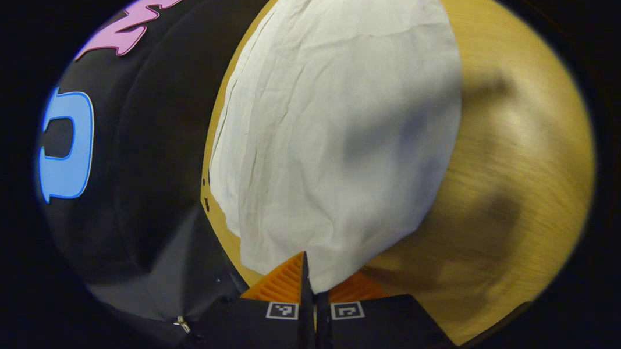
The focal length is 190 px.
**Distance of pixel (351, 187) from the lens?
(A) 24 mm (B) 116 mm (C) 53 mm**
B

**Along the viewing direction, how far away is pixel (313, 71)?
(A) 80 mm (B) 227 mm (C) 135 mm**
C

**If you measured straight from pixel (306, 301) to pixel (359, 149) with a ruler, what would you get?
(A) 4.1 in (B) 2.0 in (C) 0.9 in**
A

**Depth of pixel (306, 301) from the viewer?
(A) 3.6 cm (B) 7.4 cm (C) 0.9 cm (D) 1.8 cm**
B

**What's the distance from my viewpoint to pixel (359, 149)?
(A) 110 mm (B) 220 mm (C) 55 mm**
A

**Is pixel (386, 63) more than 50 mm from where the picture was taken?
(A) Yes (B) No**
A

